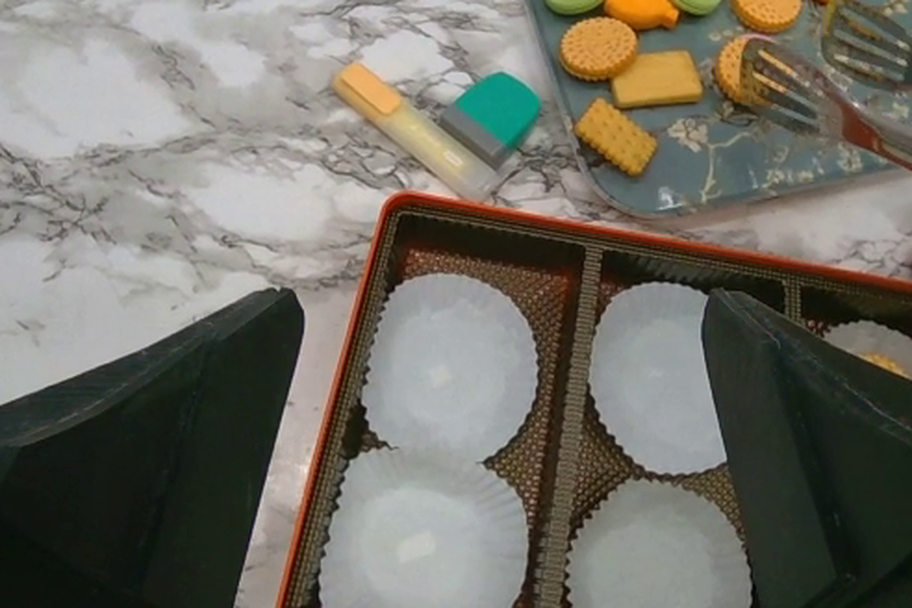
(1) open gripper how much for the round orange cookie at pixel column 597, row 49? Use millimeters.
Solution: Around 47 millimeters across.
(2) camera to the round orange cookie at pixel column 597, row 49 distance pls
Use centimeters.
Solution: Approximately 45.2 centimeters.
